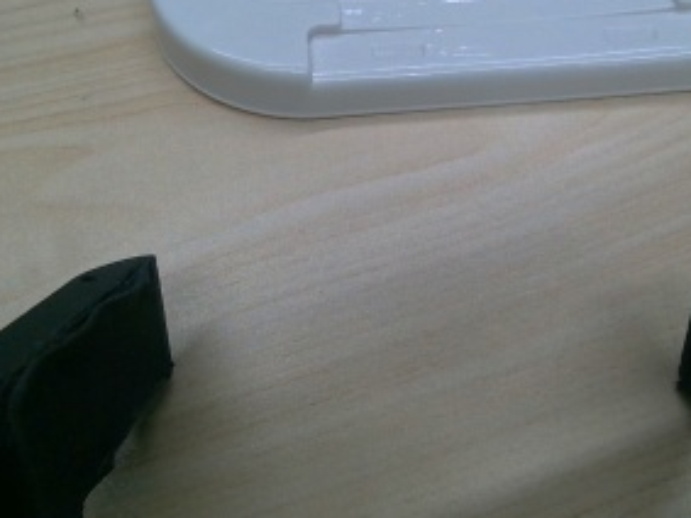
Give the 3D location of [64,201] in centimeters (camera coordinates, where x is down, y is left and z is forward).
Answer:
(-1.2, 6.0, 11.6)

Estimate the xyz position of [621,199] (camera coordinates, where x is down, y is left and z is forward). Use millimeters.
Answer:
(-13, -59, 109)

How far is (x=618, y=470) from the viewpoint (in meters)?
0.09

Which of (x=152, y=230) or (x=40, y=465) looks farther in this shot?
(x=152, y=230)

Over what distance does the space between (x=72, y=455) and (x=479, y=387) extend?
6.4 centimetres

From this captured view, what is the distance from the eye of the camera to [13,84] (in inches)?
5.17

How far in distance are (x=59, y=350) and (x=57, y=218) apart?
0.197ft

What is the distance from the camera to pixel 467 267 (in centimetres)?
10.4

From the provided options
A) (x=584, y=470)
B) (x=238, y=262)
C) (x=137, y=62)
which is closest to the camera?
(x=584, y=470)

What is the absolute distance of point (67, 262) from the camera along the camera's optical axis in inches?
4.33

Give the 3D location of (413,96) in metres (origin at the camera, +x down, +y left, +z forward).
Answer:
(-0.036, -0.015, 0.117)

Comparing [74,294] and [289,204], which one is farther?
[289,204]

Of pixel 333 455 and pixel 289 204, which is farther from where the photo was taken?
pixel 289 204

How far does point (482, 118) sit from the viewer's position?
0.12 meters

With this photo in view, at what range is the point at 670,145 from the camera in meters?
0.11

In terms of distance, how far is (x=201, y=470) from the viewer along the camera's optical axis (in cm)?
9.1

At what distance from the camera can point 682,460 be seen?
0.09m

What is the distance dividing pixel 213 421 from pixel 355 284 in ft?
0.12

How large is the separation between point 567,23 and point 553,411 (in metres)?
0.09

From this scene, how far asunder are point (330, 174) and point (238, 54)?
0.106 ft

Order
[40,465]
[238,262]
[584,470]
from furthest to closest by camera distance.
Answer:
[238,262], [584,470], [40,465]

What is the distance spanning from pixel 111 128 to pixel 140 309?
6.3 cm

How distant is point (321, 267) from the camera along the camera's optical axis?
0.11m
